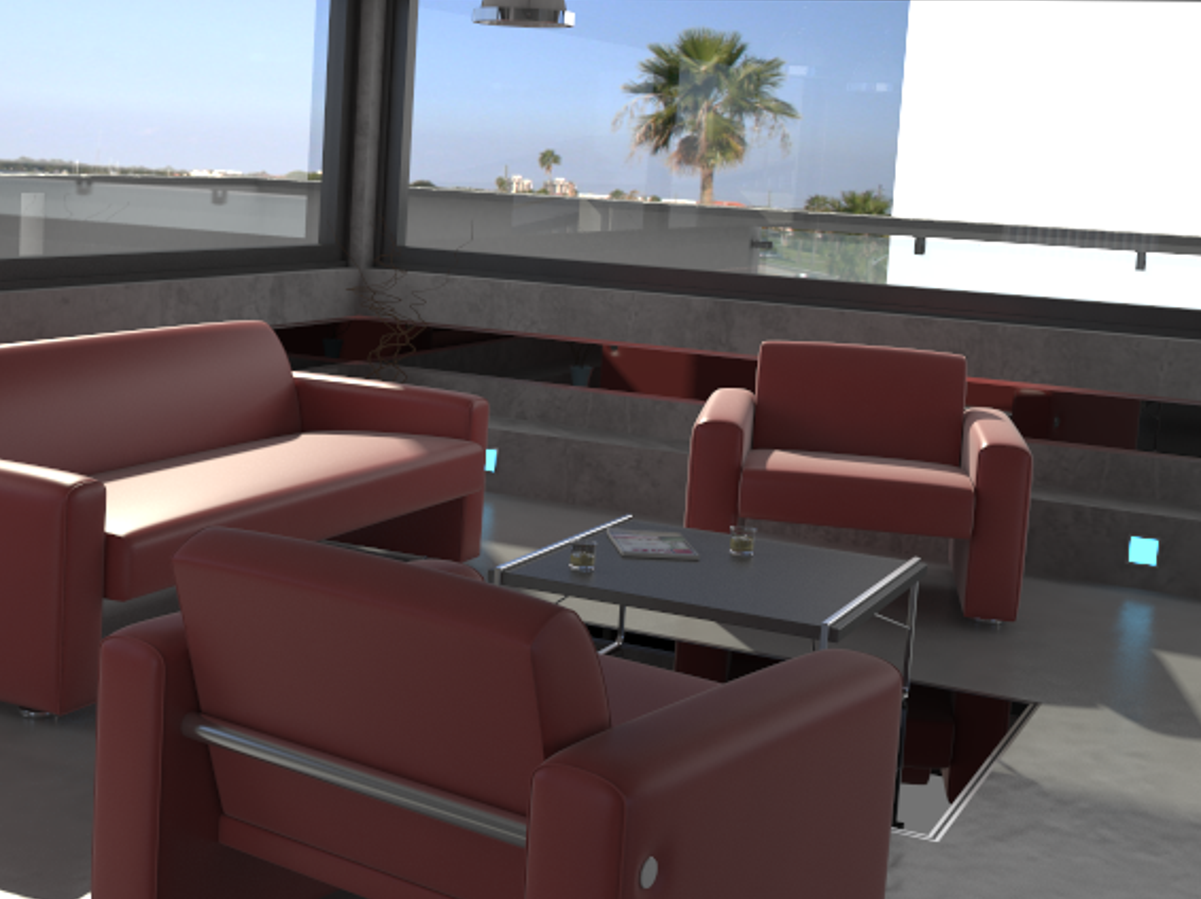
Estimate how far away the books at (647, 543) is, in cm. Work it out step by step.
Endpoints: (610, 542), (691, 545)
Actual size ≈ 24.7 cm
Size in the image = sqrt((691 - 610)^2 + (545 - 542)^2) = 81 px
Focal length ≈ 1880 px
Depth = focal length * actual size / size in the image = 1880 * 24.7 / 81 = 573.3 cm
